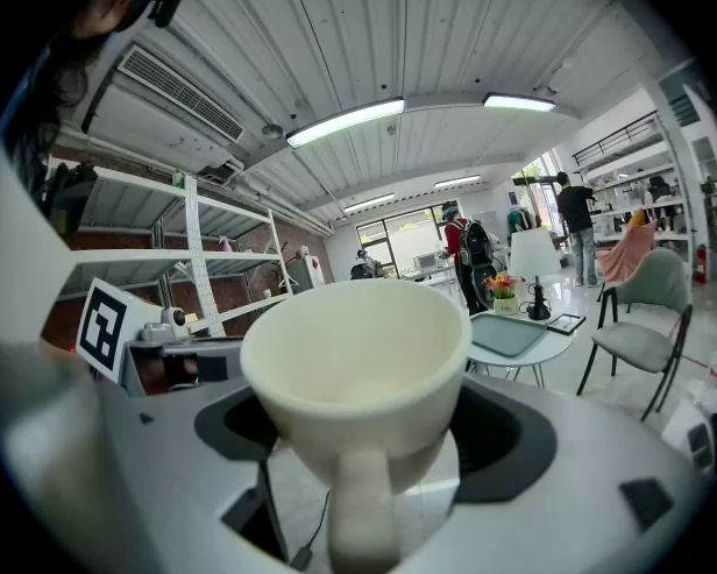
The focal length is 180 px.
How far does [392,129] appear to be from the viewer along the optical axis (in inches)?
77.90

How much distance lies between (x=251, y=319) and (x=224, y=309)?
405 millimetres

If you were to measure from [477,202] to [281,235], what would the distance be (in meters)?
5.436

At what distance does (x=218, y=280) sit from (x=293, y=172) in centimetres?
203.8

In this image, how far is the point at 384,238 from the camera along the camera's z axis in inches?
194.88

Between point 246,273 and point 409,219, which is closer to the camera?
point 246,273

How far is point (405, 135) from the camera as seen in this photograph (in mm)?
2156

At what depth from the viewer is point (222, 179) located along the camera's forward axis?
5.114 ft

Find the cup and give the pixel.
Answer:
[357,352]

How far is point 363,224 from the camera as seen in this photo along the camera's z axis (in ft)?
16.264

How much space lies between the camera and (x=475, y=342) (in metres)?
0.554

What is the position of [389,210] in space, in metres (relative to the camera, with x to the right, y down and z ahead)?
(0.892, -2.230, 4.820)

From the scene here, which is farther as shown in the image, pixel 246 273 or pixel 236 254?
pixel 246 273

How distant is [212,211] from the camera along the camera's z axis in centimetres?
114.7

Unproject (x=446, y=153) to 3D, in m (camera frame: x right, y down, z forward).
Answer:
(1.721, -2.632, 2.748)

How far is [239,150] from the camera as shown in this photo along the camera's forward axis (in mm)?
1609

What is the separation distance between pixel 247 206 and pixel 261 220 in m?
1.050
